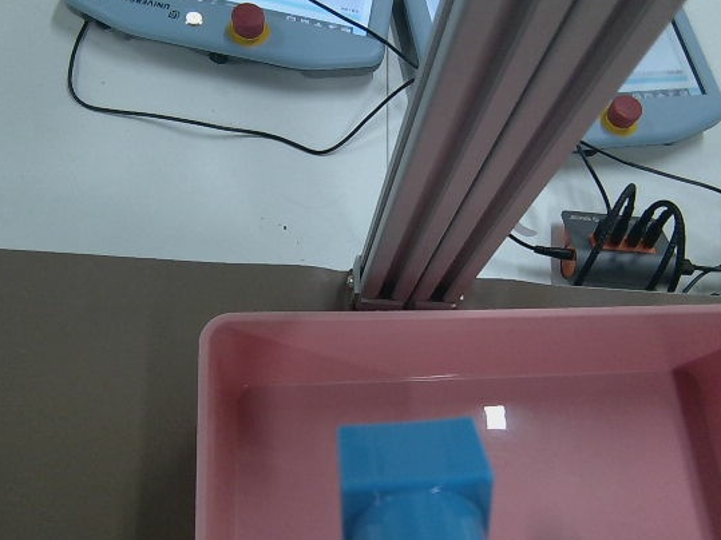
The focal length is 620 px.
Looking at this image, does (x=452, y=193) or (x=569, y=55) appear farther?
(x=452, y=193)

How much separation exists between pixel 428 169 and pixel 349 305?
162mm

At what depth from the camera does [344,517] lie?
150 mm

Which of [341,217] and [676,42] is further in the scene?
[676,42]

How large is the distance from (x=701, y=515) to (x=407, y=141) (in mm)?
304

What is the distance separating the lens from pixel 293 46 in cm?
57.6

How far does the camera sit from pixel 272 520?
1.119 ft

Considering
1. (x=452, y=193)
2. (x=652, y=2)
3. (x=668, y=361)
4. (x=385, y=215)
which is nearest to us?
(x=652, y=2)

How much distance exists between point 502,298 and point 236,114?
12.30 inches

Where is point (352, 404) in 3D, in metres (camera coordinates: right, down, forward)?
(-0.005, 0.081, 0.373)

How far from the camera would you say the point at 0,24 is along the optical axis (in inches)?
23.06

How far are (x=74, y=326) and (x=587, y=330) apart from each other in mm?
295

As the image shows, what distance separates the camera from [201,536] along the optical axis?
0.244 meters

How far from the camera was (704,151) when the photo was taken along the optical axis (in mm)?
633

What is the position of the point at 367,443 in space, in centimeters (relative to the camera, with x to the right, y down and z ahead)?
(0.2, 4.4, 15.8)

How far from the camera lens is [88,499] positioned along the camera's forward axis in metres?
0.335

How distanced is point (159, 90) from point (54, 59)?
100 millimetres

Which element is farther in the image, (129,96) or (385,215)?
(129,96)

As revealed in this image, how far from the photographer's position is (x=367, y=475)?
148mm

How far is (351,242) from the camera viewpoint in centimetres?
54.1

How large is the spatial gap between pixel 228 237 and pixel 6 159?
198 mm

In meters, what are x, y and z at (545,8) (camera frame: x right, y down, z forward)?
(0.055, -0.078, 0.188)

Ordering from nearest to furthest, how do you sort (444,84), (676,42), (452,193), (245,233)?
(444,84) → (452,193) → (245,233) → (676,42)
